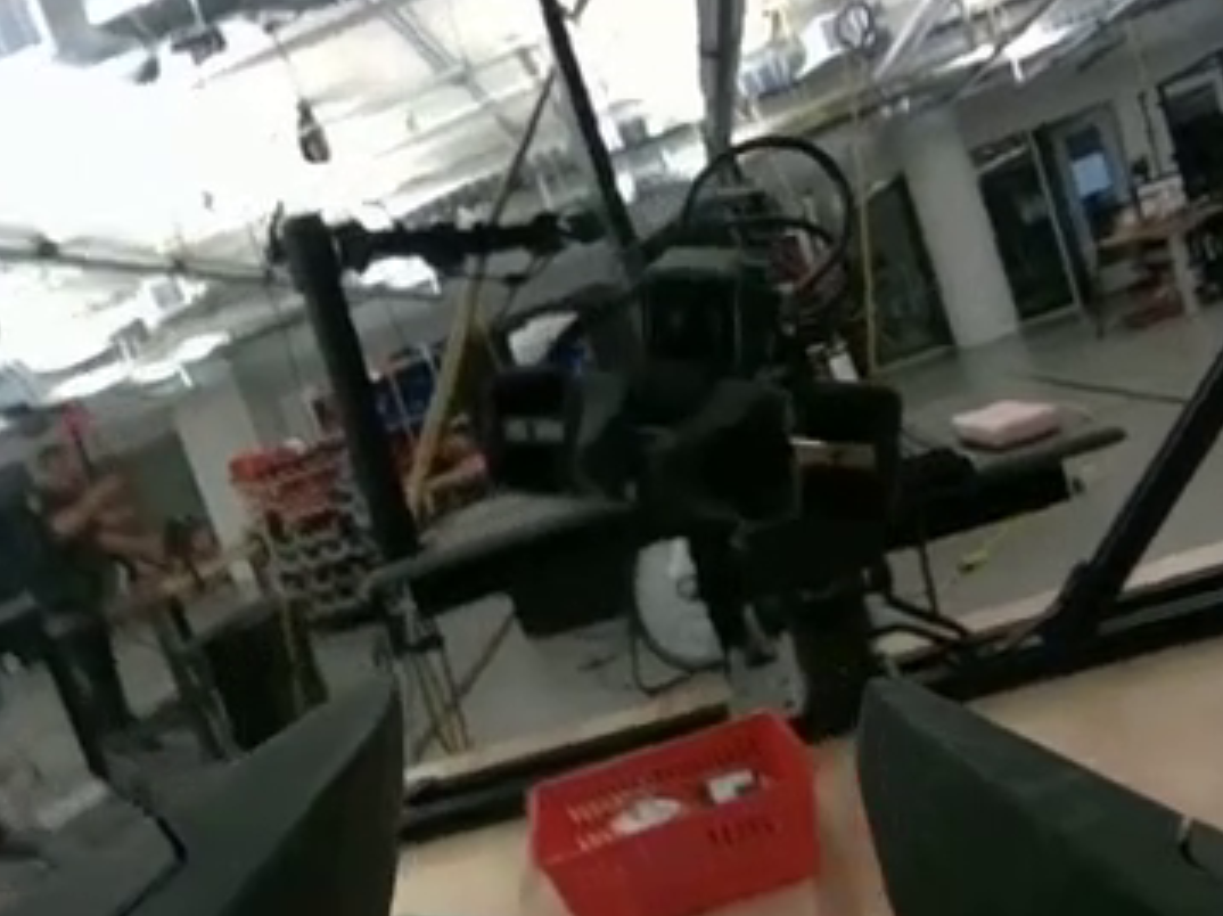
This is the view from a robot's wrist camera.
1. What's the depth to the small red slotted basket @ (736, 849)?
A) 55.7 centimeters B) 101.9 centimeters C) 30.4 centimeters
A
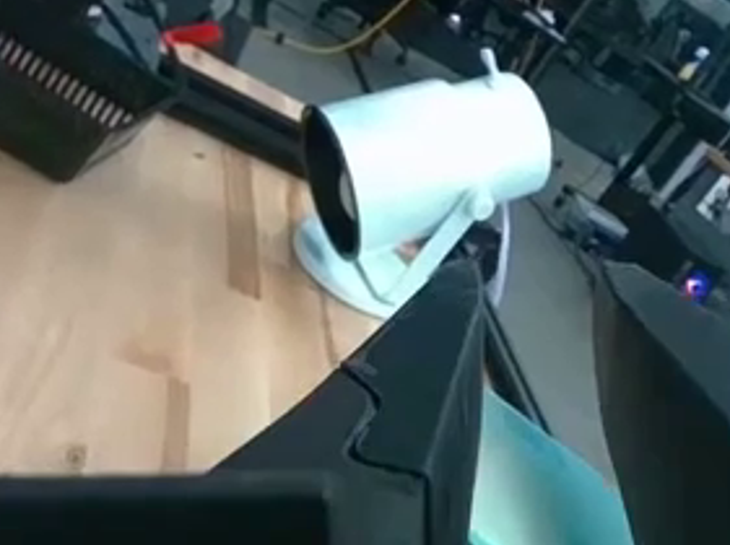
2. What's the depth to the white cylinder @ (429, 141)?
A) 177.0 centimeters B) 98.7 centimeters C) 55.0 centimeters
C
